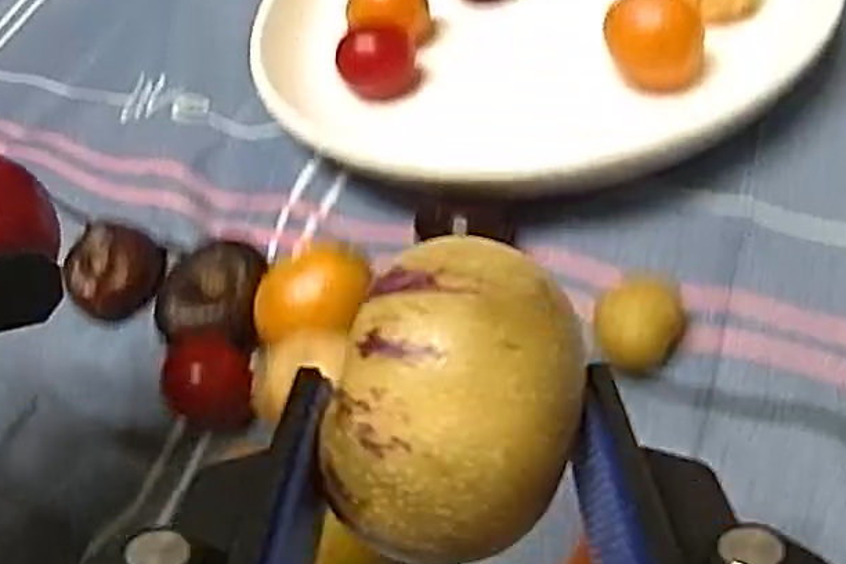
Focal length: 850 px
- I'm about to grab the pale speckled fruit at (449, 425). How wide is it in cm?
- ~2.9 centimeters.
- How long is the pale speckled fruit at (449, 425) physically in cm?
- ~4.3 centimeters.
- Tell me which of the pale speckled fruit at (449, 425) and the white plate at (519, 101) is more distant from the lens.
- The white plate.
